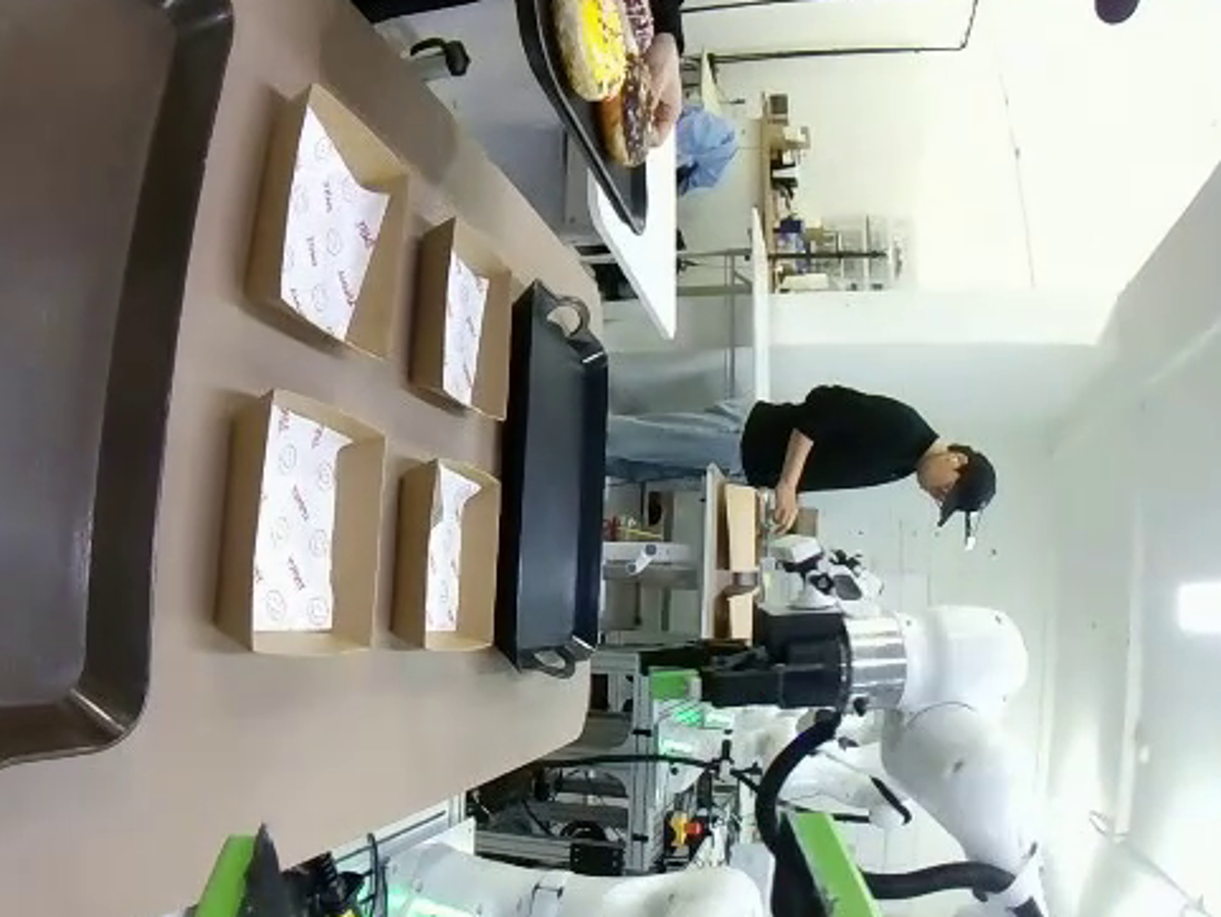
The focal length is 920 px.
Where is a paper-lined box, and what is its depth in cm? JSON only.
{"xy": [436, 497], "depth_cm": 67.1}
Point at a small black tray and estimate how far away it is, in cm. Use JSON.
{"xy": [558, 528], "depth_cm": 103.4}
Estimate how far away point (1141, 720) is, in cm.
304.7
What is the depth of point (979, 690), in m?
0.741
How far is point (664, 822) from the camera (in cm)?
254.7
